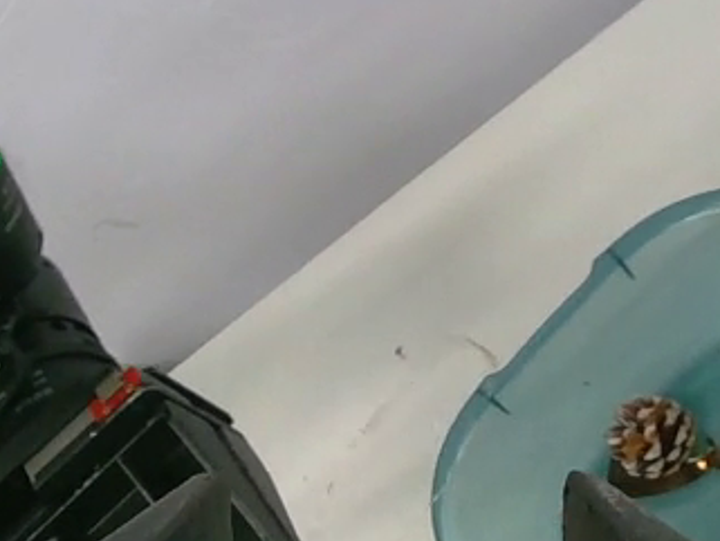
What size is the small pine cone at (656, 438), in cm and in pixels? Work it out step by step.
Actual size ≈ 4.4 cm
Opposite edges: (608, 438), (696, 438)
Size in pixels = 696 - 608 = 88 px
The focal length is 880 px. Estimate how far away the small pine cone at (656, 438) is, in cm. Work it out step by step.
Distance = focal length × actual size / size in pixels = 880 × 4.4 / 88 = 44.0 cm
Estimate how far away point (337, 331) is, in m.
0.69
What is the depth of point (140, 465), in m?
0.28
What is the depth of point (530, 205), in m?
0.63
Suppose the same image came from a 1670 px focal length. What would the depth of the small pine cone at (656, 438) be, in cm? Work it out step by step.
Distance = focal length × actual size / size in pixels = 1670 × 4.4 / 88 = 83.5 cm
